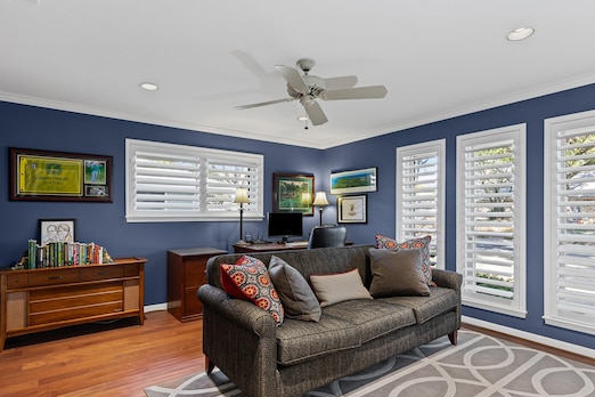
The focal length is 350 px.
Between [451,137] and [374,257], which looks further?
[451,137]

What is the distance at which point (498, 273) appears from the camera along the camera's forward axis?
3.69 m

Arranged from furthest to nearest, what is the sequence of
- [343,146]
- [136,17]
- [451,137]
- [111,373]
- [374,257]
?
[343,146] > [451,137] > [374,257] > [111,373] > [136,17]

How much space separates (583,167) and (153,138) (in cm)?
468

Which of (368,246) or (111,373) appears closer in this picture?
(111,373)

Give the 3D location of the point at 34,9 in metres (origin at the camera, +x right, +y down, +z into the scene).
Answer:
(-1.60, -1.14, 2.18)

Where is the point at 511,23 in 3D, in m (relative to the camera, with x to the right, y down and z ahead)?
(1.39, -1.14, 2.30)

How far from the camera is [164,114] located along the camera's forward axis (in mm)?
4408

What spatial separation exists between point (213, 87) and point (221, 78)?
0.25 metres

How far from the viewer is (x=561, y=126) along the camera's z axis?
10.8 feet

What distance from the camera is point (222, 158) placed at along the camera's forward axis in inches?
201

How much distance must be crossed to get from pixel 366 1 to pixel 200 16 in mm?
1028

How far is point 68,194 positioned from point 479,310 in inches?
190

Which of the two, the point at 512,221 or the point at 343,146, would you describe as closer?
the point at 512,221

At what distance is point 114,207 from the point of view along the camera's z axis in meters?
4.27

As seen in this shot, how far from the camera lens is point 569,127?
10.7ft

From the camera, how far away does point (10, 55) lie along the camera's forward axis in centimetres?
280

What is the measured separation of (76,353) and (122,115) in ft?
8.82

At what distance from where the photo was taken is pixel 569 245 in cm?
319

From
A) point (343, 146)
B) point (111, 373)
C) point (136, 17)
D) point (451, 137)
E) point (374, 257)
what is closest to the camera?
point (136, 17)

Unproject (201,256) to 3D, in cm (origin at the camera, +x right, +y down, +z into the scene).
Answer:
(-116, 70, 420)

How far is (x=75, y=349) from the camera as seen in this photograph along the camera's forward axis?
10.7 feet

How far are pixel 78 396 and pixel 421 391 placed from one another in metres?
2.42
